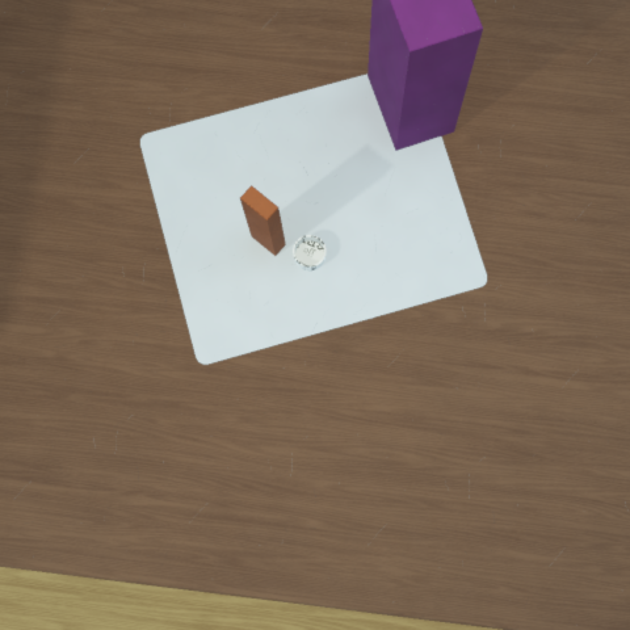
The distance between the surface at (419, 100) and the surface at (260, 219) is 19 centimeters.
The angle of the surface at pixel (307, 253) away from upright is 90 deg.
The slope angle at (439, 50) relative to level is 90 deg.
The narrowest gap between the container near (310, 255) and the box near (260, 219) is 1 centimeter.
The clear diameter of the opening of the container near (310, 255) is 3 centimeters.
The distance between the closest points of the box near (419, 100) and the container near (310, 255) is 13 centimeters.
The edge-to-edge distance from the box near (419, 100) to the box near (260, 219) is 15 centimeters.
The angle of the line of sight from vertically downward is 12 deg.
